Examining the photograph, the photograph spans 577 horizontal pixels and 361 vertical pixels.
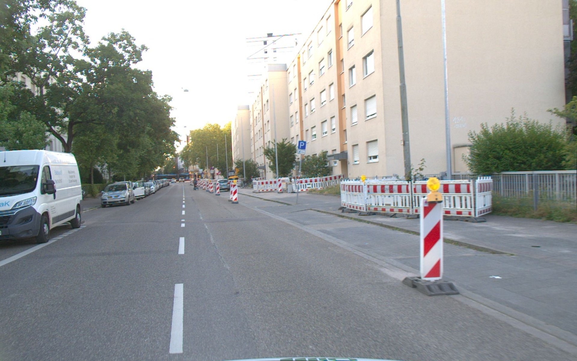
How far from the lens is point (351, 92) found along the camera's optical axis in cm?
3680

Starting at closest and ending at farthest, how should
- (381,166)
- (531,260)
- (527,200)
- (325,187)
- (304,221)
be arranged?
(531,260) < (527,200) < (304,221) < (381,166) < (325,187)

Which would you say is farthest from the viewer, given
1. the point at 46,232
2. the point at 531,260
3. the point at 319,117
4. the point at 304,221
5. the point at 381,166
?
the point at 319,117

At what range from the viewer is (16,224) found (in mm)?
11704

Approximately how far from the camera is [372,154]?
32.9m

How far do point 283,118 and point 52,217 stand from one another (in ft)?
178

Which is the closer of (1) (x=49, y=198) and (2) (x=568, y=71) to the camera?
(1) (x=49, y=198)

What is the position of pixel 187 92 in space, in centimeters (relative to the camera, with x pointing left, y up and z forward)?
(1010, 768, 4618)

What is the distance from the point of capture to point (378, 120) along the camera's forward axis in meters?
30.9

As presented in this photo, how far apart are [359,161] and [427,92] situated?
7638mm

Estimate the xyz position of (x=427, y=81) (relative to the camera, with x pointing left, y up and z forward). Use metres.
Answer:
(-8.33, 5.71, 30.15)

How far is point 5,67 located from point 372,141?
969 inches

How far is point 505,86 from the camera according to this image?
31.0 metres

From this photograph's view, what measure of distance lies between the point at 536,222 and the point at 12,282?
11725 millimetres

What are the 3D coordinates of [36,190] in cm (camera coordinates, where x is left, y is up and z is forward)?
(663, -32, 1251)

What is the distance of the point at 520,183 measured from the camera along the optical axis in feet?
55.1

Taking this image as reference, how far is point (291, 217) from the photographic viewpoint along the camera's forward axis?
18434 millimetres

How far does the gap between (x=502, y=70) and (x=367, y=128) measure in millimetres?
9121

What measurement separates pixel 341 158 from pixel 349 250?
29030 millimetres

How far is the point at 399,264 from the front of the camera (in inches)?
333

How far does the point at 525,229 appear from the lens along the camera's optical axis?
450 inches

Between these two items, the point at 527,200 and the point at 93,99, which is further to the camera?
the point at 93,99

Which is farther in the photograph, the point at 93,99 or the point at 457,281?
the point at 93,99
